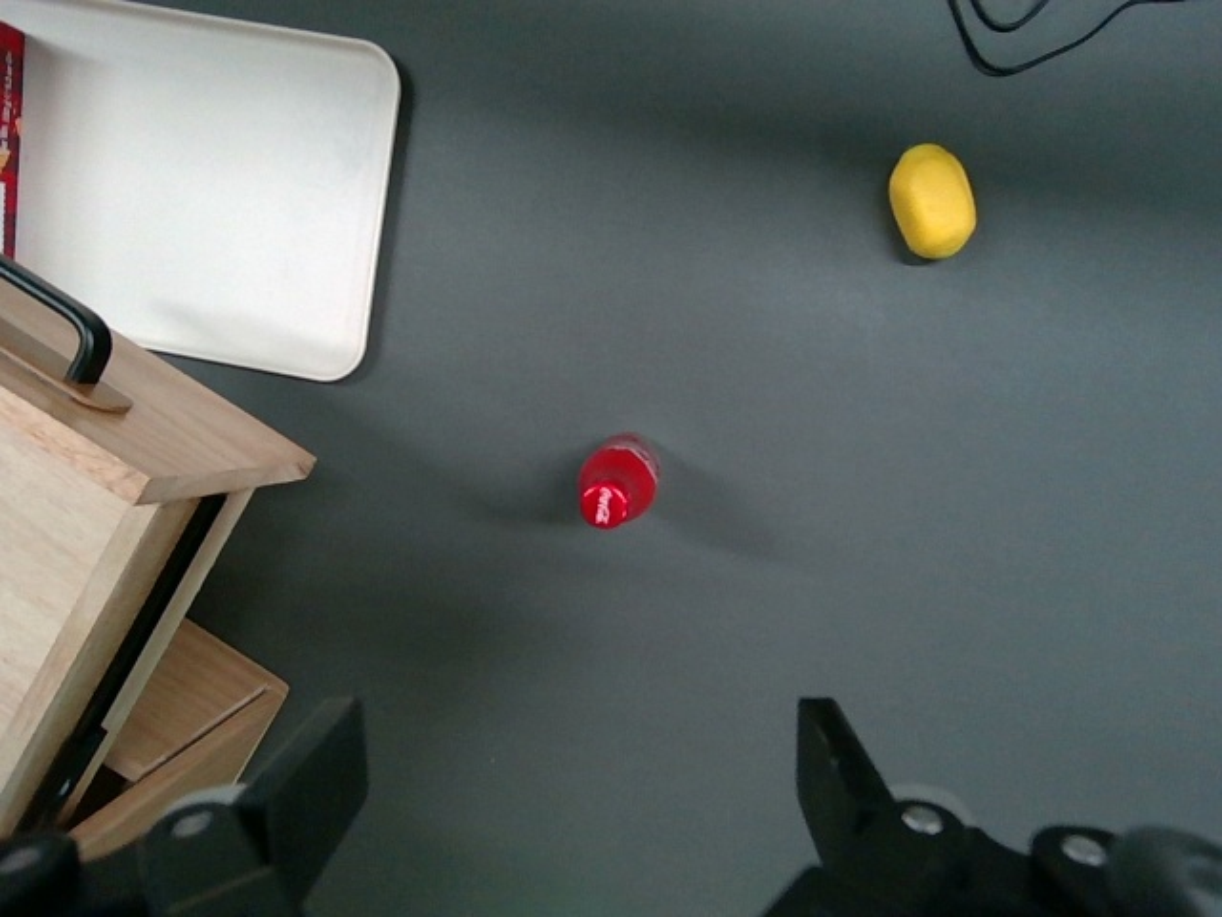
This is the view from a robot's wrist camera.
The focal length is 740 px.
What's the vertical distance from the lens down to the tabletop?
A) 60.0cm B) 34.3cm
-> A)
